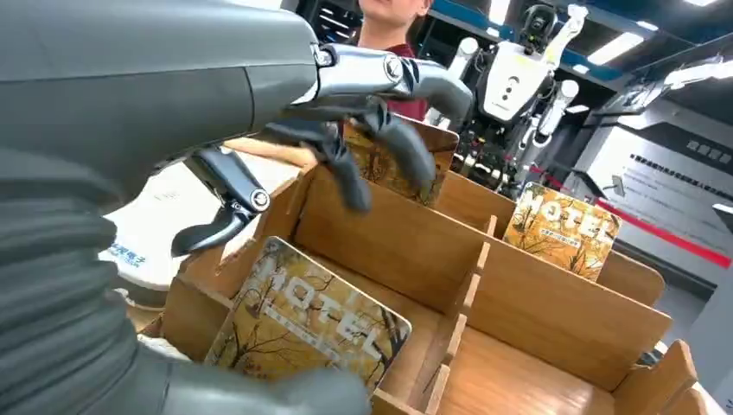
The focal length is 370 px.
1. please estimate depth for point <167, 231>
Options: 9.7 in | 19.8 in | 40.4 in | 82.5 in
9.7 in
